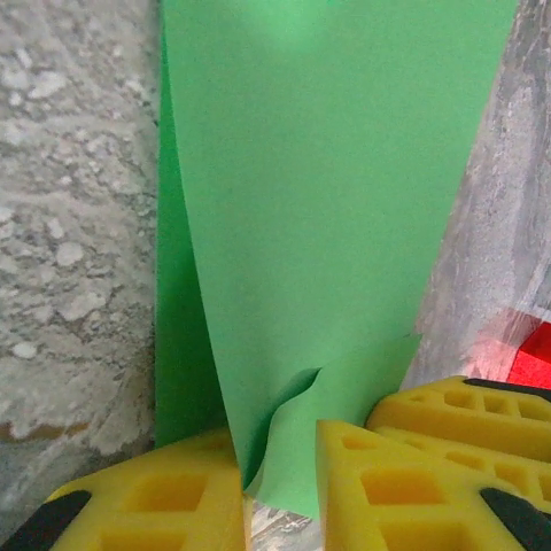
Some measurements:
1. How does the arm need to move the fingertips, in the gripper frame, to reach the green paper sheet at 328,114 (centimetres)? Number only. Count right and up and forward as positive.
[0.8, 6.3, 1.8]
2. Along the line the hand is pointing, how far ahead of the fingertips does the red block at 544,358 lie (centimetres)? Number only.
20.6
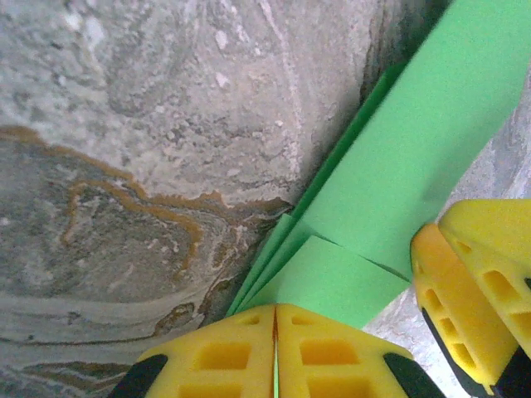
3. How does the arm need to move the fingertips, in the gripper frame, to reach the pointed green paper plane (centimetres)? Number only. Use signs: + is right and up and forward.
[2.0, 0.9, 1.8]
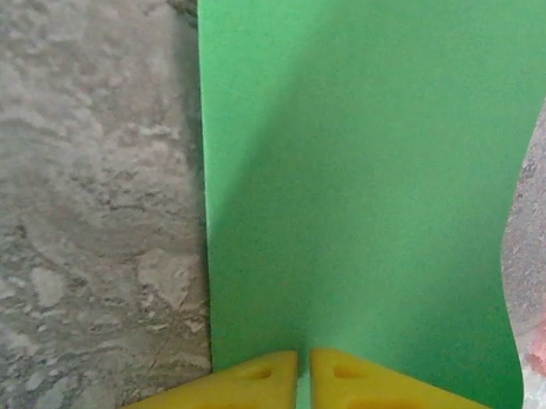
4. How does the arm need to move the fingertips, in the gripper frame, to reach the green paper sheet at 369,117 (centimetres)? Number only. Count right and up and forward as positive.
[1.1, 5.1, 0.7]
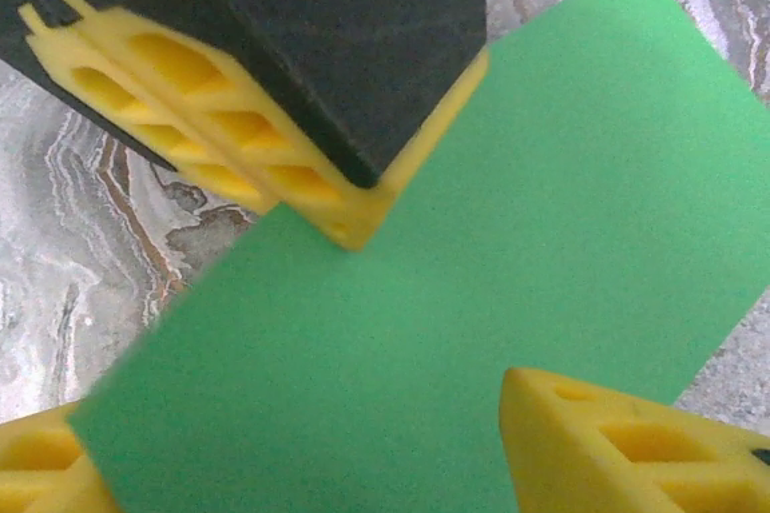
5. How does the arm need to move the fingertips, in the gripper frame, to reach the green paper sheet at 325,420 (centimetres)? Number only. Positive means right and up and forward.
[-0.5, -0.9, 0.3]
